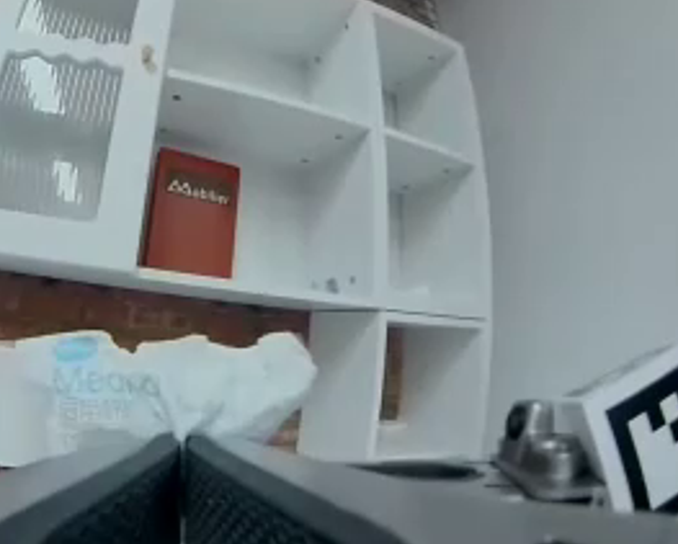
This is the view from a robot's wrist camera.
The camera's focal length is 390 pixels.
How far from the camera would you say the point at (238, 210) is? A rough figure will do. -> Approx. 80 cm
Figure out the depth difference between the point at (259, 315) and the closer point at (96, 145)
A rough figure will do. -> Approx. 45 cm
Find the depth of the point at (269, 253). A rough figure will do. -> Approx. 83 cm
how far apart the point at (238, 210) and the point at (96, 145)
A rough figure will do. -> Approx. 38 cm
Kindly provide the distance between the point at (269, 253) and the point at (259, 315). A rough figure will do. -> Approx. 16 cm
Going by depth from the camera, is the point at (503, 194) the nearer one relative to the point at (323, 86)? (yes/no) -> No
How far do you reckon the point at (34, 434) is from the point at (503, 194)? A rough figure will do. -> Approx. 127 cm
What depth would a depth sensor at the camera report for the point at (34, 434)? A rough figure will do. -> Approx. 43 cm
